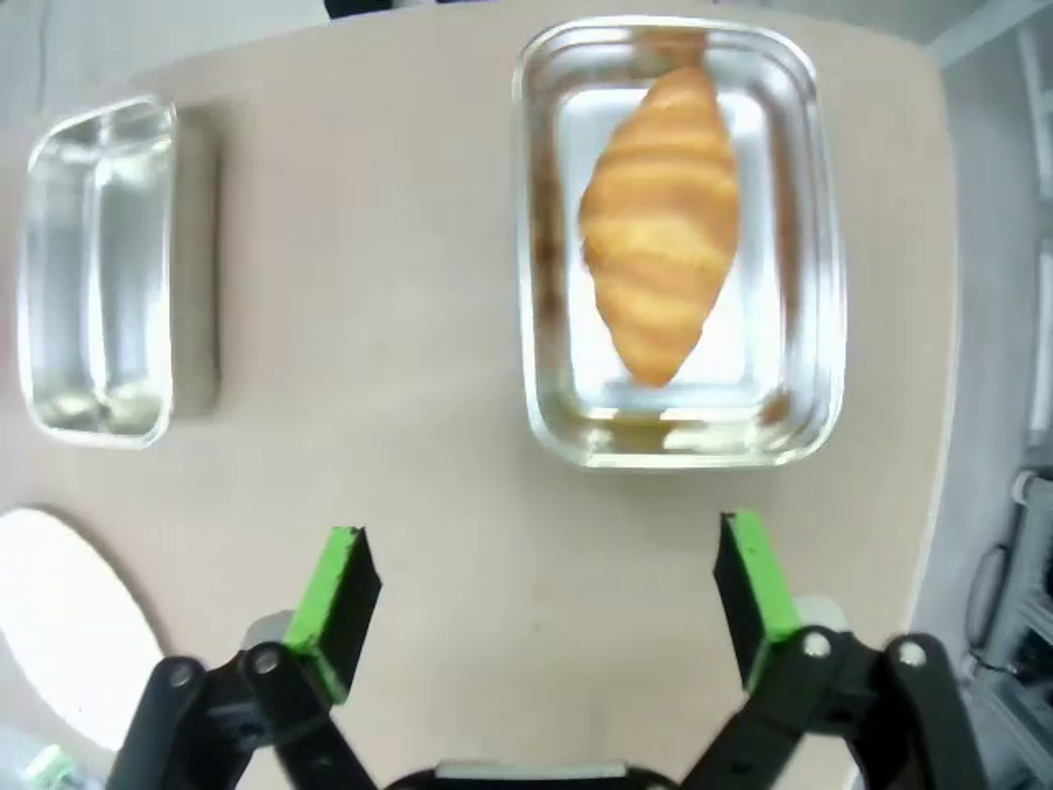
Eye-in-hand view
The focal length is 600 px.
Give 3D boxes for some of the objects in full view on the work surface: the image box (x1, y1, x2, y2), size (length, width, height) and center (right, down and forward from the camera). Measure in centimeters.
rectangular metal tray: [18, 97, 217, 448]; [18.4, 13.6, 5.3]; [-23.1, -7.0, 27.4] cm

